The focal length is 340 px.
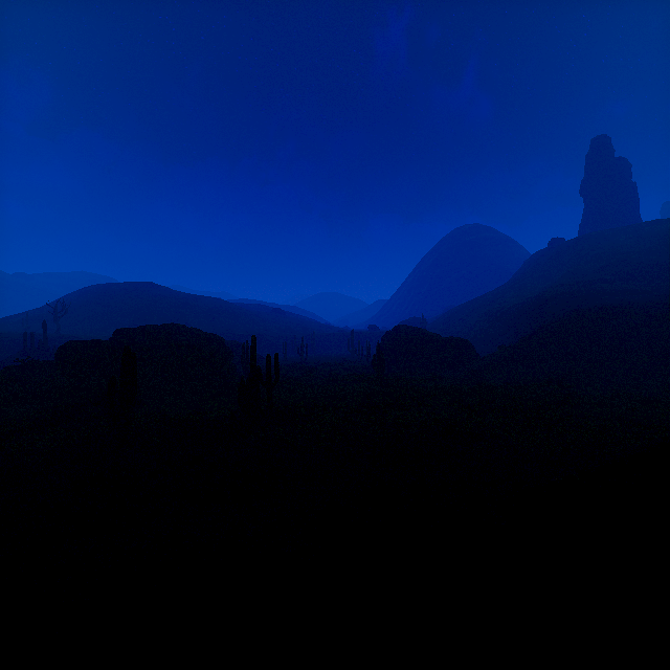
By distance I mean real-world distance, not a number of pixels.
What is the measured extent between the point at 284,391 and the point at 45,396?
14.1m

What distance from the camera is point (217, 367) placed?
85.8 ft

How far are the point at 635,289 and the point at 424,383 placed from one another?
39.2 metres

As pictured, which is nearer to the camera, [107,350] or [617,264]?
[107,350]

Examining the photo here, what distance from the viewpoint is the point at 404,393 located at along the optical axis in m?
22.0

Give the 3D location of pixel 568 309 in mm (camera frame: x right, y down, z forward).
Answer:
(27828, -3051, 39844)

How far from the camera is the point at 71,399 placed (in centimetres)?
1662

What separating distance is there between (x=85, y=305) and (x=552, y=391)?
290ft

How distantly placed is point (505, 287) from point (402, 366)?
56000 millimetres

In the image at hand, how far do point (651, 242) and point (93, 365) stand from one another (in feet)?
264

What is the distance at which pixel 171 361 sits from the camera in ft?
78.7

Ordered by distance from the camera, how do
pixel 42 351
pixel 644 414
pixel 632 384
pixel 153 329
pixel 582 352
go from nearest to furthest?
pixel 644 414, pixel 632 384, pixel 153 329, pixel 582 352, pixel 42 351

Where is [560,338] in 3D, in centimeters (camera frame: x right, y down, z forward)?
(2189, 36, 3250)

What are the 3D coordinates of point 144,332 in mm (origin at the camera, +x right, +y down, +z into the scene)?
(-15642, -215, 27578)

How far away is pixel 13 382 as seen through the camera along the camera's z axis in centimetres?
2100

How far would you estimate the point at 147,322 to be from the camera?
69.4m

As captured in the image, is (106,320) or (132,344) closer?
(132,344)

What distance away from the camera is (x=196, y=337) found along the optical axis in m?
28.2

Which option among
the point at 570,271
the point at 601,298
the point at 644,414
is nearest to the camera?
the point at 644,414

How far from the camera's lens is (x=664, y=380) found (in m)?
23.8

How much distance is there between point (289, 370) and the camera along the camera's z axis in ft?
123

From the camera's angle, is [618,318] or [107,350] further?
[618,318]

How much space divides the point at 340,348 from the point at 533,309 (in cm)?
4286
